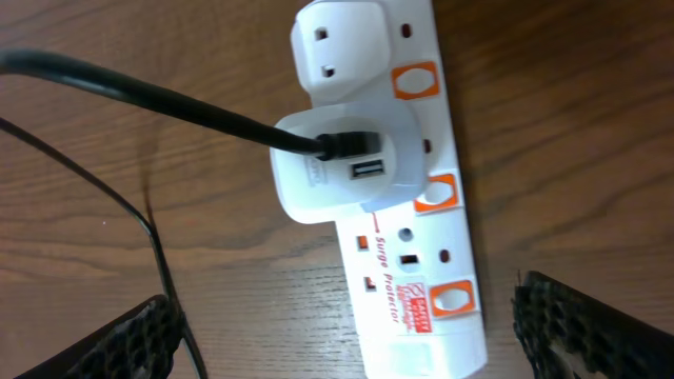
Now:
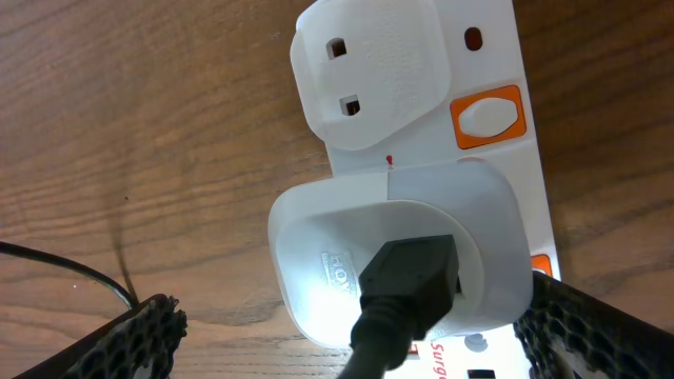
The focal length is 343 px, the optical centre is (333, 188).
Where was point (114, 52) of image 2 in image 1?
[159, 35]
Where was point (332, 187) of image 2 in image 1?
[311, 113]
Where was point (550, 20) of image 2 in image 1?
[461, 25]
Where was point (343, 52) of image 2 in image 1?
[326, 36]
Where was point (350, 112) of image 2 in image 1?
[327, 75]
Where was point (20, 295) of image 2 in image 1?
[55, 232]
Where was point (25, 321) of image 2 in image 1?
[57, 256]
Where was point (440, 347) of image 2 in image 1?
[382, 240]
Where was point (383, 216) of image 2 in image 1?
[341, 125]
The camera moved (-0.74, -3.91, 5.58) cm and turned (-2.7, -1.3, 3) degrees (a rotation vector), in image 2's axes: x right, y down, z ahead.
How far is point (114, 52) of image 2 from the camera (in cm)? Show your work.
Match in image 1: (159, 35)
Lens distortion: small
Corrected for the turn = (159, 35) rotated by (2.7, 1.3, -3) degrees = (157, 26)
Parallax in x = 157 − 114 = 43 px
Pixels from centre = 157 − 333 = -176 px
Depth = (focal length × move right − pixels from centre × move ahead) / parallax = (343 × (-0.74) − (-176) × 5.58) / 43 = (-253.82 − (-982.08)) / 43 = 728.26 / 43 = 16.9 cm
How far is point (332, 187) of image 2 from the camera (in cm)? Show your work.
Match in image 1: (311, 113)
Lens distortion: small
Corrected for the turn = (311, 113) rotated by (2.7, 1.3, -3) degrees = (314, 97)
Parallax in y = 97 − 187 = -90 px
Pixels from centre = 97 − 188 = -91 px
Depth = (focal length × move down − pixels from centre × move ahead) / parallax = (343 × (-3.91) − (-91) × 5.58) / (-90) = (-1341.13 − (-507.78)) / (-90) = -833.35 / (-90) = 9.3 cm
